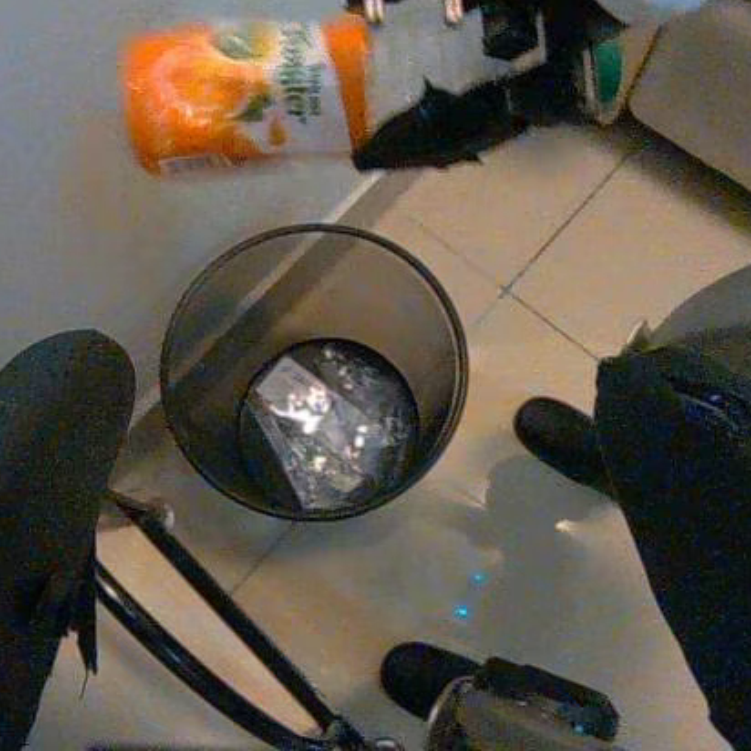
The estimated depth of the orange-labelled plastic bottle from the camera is 25.9 cm.
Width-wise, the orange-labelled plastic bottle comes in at 5.0 cm.
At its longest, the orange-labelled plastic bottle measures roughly 9.1 cm.
